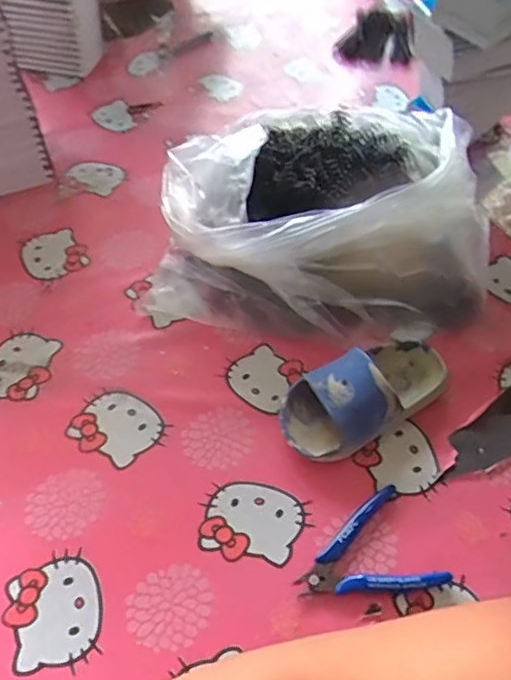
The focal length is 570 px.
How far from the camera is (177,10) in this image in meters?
1.092

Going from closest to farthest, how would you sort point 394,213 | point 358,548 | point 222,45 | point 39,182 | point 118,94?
1. point 358,548
2. point 394,213
3. point 39,182
4. point 118,94
5. point 222,45

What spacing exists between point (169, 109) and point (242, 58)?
21.0 cm

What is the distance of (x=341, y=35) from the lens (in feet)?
3.301

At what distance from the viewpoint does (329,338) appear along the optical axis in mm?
592

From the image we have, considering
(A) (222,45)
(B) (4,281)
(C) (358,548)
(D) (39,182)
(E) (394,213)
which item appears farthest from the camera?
(A) (222,45)

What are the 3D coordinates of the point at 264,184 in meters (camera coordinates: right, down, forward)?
(0.010, -0.172, 0.633)

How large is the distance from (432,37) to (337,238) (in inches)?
13.15

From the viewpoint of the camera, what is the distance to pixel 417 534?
1.599ft

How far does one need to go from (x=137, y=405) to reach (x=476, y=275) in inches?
15.52

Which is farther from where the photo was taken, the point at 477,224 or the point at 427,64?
the point at 427,64

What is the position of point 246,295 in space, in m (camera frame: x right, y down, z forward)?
(-0.009, -0.047, 0.601)

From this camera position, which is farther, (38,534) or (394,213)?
(394,213)

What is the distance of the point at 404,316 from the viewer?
1.952 ft

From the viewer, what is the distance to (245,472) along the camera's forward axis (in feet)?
1.710

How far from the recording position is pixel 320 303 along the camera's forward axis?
586mm

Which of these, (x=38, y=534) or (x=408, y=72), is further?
(x=408, y=72)

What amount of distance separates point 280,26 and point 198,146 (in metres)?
0.529

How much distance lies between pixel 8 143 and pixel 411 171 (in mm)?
492

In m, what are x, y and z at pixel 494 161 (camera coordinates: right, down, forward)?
(0.365, -0.273, 0.877)

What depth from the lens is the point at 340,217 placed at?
1.896 ft

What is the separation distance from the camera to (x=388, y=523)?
0.494m

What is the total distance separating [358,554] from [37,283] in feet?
1.500
